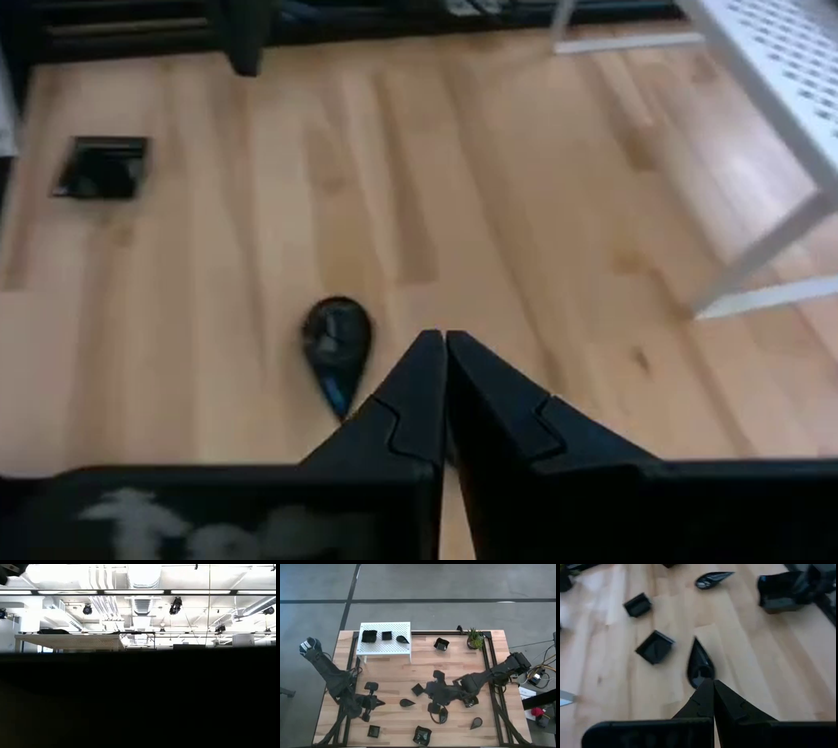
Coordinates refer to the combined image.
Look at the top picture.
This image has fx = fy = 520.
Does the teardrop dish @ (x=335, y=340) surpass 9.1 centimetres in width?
No.
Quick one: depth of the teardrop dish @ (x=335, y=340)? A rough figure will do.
35 centimetres.
